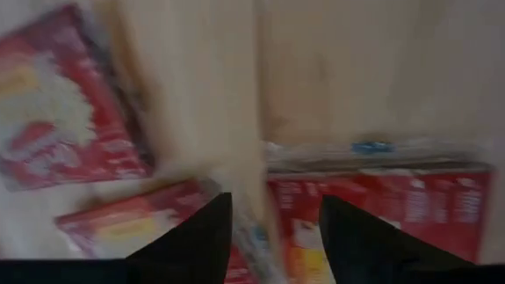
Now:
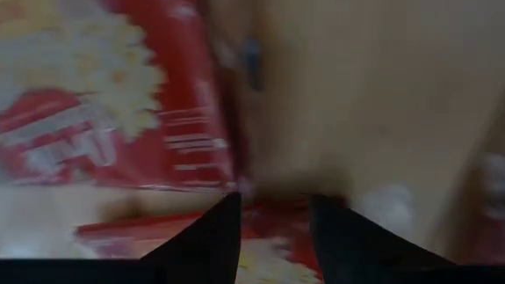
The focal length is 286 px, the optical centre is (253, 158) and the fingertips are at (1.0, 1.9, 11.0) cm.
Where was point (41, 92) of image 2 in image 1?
[32, 124]
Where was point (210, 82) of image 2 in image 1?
[118, 109]
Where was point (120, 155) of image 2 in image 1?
[80, 158]
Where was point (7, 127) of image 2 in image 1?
[15, 147]
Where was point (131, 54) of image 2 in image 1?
[75, 98]
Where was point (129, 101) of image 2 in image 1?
[79, 124]
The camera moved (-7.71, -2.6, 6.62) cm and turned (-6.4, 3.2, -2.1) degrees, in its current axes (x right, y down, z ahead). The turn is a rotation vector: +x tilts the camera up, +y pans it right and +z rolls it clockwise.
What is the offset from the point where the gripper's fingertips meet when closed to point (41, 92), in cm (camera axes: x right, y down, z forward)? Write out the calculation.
Same point in image 1: (32, 124)
Lens distortion: small, but the point shifts too little to triangulate reliably
Depth ~ 10.5 cm
Right of the camera = (x - centre x) * depth / focal length = (41 - 253) * 10.5 / 286 = -7.8 cm
Down from the camera = (y - centre y) * depth / focal length = (92 - 158) * 10.5 / 286 = -2.4 cm
Offset = (right, down, depth) - fingertips = (-7.8, -2.4, 10.5) - (1.0, 1.9, 11.0) = (-8.8, -4.3, -0.5) cm
If I closed now, would that point be between the fingertips? no
